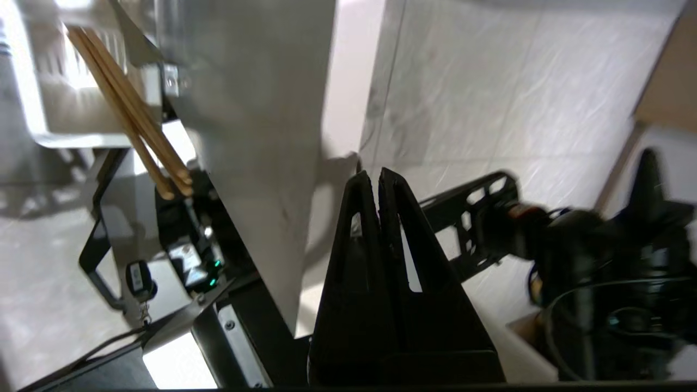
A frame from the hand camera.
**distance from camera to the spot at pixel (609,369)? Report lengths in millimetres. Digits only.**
411

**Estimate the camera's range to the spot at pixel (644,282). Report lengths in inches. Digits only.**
14.5

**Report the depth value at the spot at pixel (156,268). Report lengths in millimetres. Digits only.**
630

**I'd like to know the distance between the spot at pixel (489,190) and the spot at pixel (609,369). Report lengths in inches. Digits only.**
10.4

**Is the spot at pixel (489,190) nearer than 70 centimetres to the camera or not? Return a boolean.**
true

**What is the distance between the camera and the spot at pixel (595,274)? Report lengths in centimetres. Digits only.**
39.9

